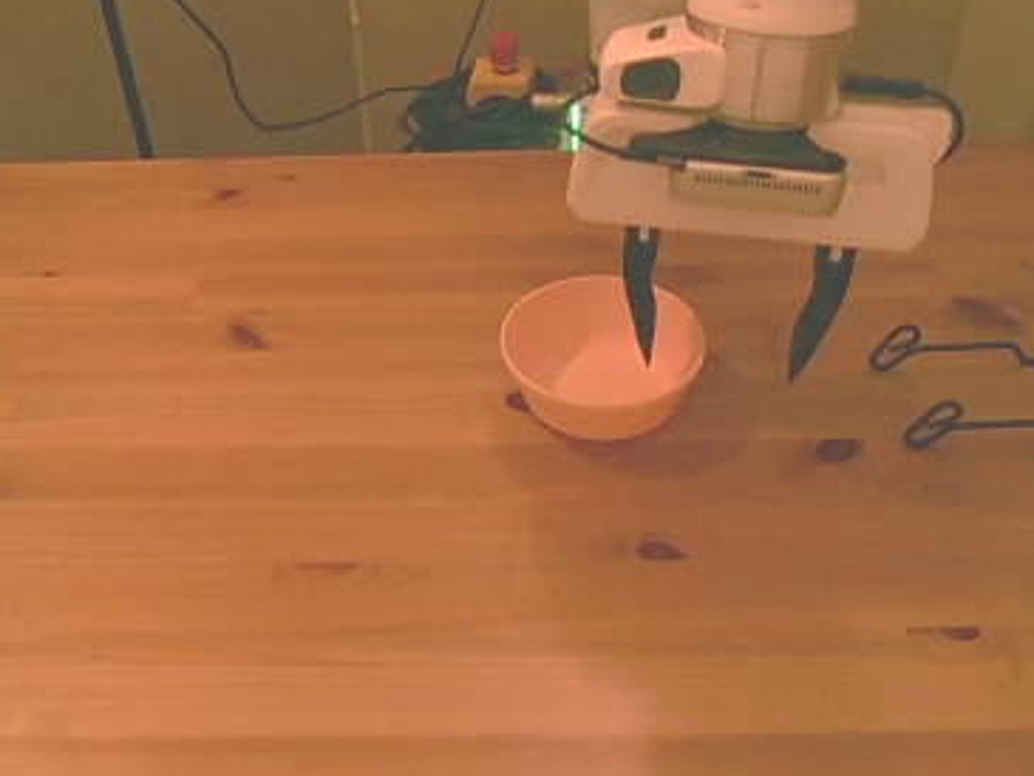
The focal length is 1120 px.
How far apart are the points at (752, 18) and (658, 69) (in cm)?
5.5
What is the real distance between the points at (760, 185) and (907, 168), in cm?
7.6
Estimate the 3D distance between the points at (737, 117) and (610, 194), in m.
0.091
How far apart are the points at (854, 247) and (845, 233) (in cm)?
1.5
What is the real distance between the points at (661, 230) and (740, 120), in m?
0.095
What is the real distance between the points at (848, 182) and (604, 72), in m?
0.145
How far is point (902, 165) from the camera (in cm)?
59.4
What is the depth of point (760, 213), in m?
0.623
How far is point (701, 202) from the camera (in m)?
0.627
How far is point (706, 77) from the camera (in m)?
0.574
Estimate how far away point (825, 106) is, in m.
0.579
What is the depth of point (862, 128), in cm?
59.1
